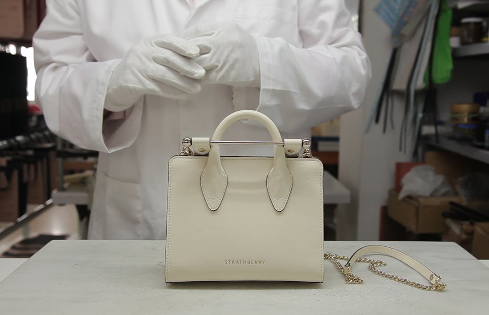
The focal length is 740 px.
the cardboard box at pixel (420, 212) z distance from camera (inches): 73.4
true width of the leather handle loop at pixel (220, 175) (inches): 3.9
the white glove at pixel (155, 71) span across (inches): 3.5
